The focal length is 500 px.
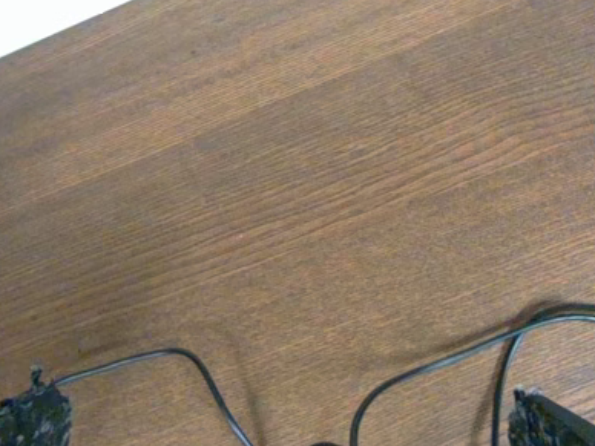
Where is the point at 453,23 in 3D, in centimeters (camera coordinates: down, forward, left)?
(-13.4, 33.7, -10.4)

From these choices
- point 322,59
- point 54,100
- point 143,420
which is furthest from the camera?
point 54,100

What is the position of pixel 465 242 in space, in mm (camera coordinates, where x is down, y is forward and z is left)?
(11, 281, -95)

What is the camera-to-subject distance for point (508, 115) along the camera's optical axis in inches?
12.00

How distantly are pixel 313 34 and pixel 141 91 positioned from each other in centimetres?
13.1

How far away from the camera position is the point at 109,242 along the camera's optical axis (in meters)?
0.33

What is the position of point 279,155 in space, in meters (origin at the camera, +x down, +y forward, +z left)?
(-0.044, 0.326, 0.011)

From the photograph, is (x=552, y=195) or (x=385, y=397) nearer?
(x=385, y=397)

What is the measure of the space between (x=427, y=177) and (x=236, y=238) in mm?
122

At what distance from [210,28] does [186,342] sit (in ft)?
0.76

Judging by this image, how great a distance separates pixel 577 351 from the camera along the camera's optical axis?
0.25m

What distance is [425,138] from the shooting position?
310 mm

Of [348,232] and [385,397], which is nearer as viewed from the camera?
[385,397]

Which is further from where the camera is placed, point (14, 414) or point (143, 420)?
point (143, 420)

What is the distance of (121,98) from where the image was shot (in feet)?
1.21

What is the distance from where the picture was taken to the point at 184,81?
36.3 cm

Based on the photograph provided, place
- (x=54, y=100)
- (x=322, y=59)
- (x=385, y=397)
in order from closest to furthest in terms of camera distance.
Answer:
(x=385, y=397), (x=322, y=59), (x=54, y=100)

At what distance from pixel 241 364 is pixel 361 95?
186 mm

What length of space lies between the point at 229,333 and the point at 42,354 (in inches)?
4.81

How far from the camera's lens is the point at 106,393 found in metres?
0.29

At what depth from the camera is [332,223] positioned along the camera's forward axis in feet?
0.99

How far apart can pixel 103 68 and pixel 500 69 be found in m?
0.29

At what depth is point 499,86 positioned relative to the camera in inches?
12.33
